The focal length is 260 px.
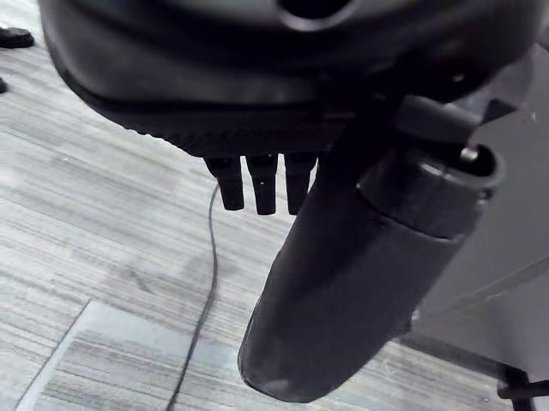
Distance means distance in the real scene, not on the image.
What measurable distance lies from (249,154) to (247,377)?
0.096 metres

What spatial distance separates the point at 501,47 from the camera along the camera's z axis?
4.2 cm

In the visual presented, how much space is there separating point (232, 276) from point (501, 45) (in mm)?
683

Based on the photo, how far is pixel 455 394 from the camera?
66.5 centimetres

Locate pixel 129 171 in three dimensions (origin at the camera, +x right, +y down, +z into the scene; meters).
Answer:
(-0.459, -0.132, 0.752)

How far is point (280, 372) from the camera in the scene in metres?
0.098

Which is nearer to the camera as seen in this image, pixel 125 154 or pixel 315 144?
pixel 315 144

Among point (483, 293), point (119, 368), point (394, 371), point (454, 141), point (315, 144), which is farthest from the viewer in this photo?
point (394, 371)

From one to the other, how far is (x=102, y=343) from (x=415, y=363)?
0.731 meters

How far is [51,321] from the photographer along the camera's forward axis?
1.601 ft

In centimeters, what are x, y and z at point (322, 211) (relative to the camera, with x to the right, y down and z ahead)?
(0.9, -0.1, 6.4)

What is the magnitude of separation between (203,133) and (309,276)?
51 mm

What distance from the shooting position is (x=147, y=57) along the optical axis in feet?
0.162

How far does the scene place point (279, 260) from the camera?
0.089 metres

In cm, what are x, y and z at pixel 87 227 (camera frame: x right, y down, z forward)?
(-47.4, 2.5, 61.5)

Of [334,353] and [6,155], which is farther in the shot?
[6,155]

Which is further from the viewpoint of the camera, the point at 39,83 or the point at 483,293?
the point at 39,83

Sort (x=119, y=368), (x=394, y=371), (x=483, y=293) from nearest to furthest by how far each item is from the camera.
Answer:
(x=483, y=293)
(x=119, y=368)
(x=394, y=371)

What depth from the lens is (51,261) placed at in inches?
21.53

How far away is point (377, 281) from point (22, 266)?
732 millimetres

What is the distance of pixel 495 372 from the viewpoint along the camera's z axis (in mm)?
735

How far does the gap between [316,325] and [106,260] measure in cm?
65.7

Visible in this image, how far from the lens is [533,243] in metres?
0.279
